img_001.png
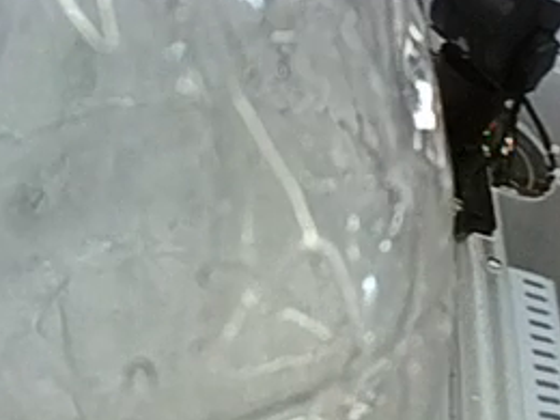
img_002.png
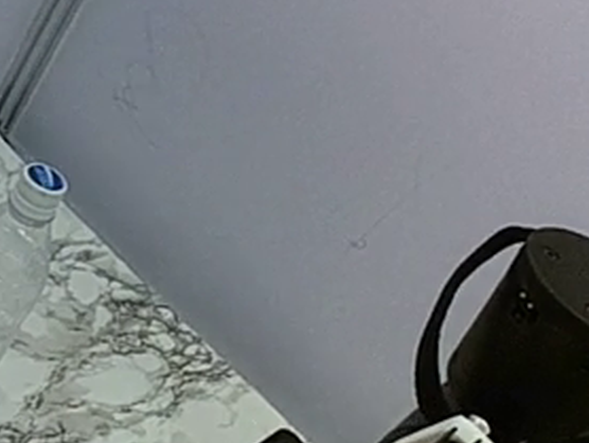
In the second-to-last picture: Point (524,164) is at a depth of 553 mm.
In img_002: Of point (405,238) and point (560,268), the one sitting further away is point (405,238).
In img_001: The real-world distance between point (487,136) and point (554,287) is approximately 115 mm.
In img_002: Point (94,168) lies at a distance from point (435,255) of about 420 mm.
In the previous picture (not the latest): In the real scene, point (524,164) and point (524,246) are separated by 89 mm, point to point.
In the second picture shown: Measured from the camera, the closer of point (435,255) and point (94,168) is point (435,255).
